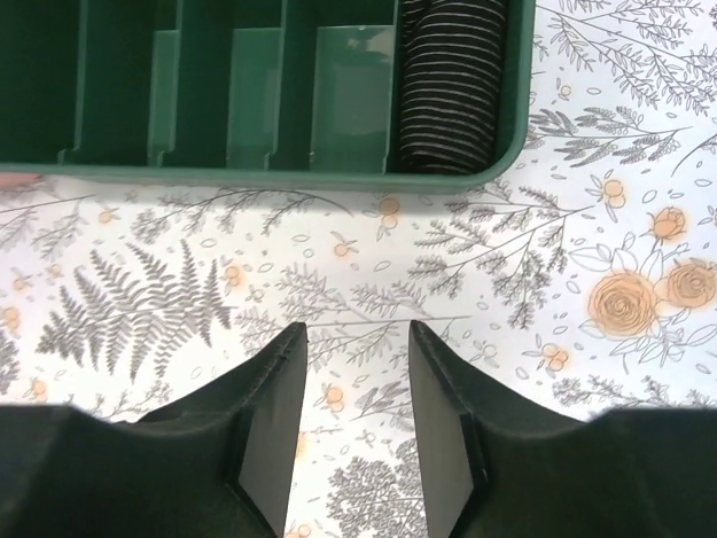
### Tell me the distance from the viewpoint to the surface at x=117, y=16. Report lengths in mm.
That's 278 millimetres.

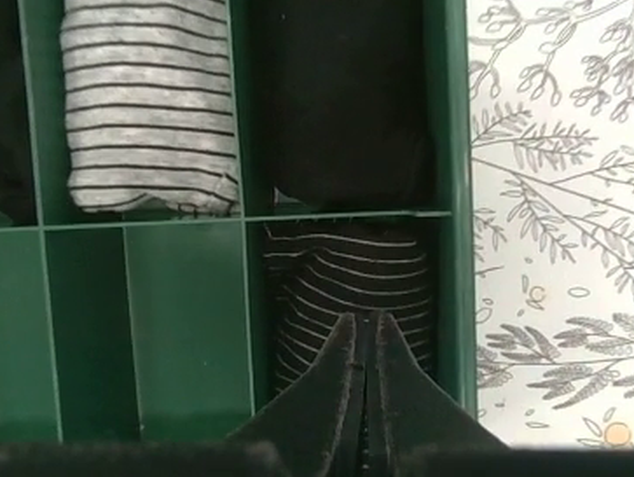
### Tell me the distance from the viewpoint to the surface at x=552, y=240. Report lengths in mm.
That's 263 millimetres.

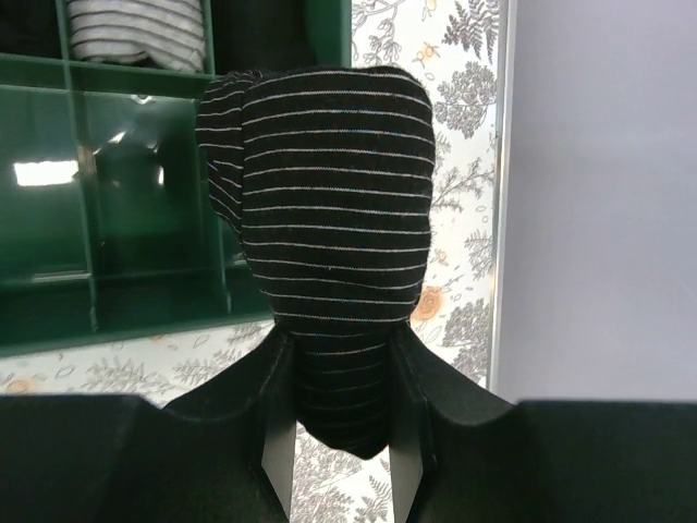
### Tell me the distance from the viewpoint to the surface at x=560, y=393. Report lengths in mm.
That's 401 millimetres.

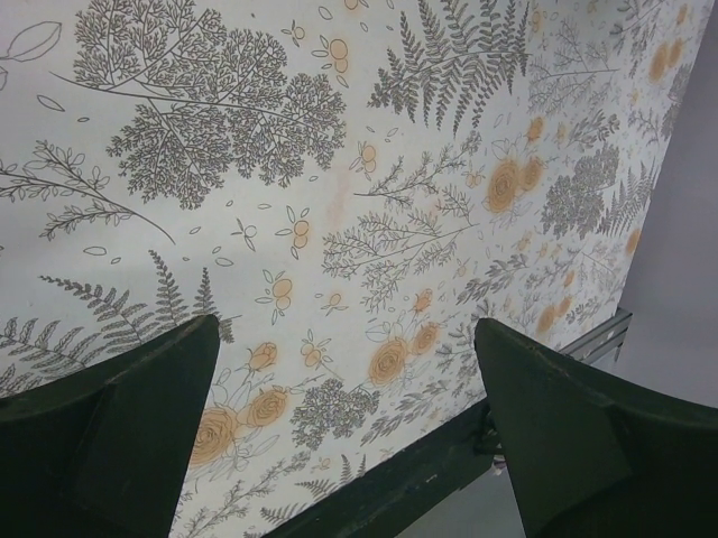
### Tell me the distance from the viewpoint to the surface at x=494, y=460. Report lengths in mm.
That's 560 millimetres.

